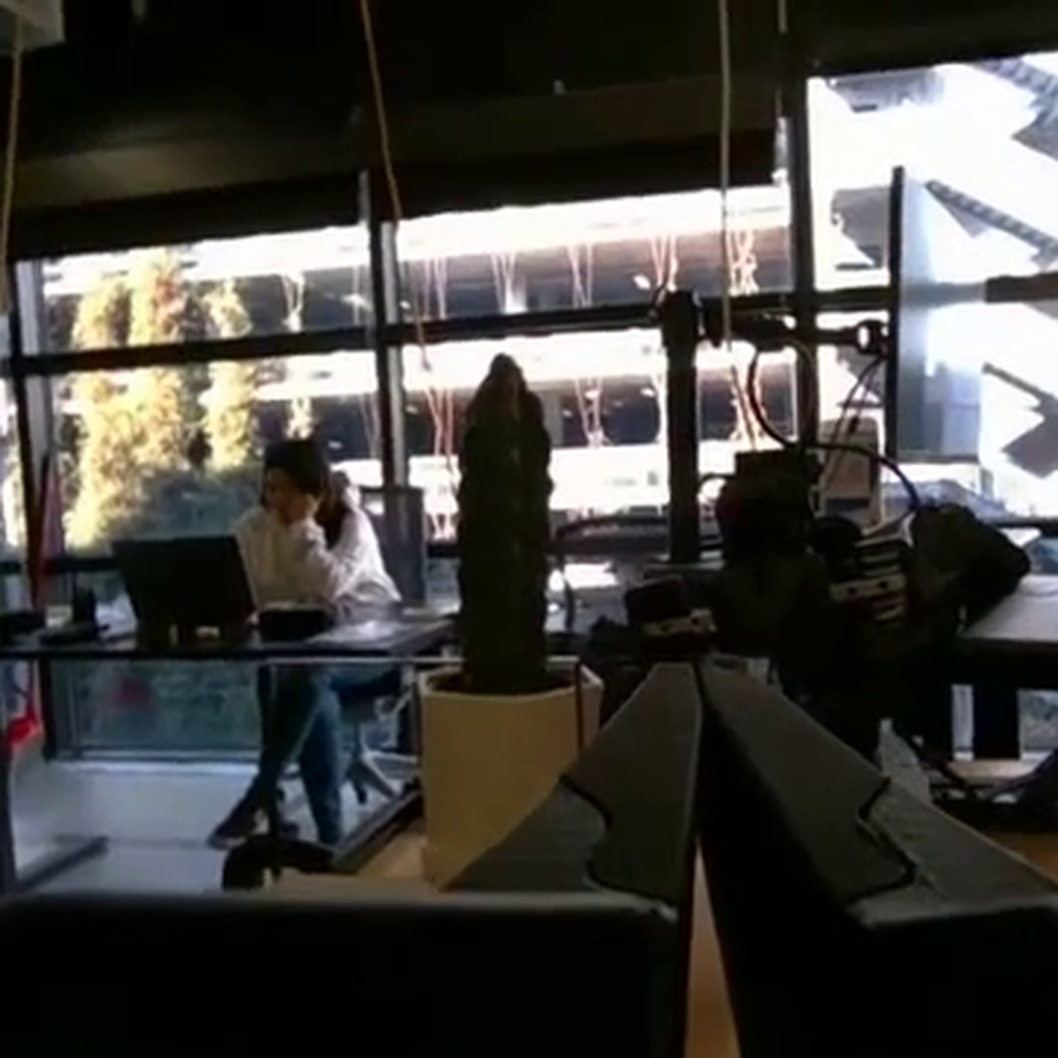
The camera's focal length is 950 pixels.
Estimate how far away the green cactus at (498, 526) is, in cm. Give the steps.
True span ≈ 6.2 cm
Endpoints: (459, 526), (548, 526)
Span in the image = 548 - 459 = 89 px
Depth = focal length · true span / span in the image = 950 · 6.2 / 89 = 66.2 cm
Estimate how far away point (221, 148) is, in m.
3.22
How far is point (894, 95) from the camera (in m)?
3.06
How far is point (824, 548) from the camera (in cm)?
65.3
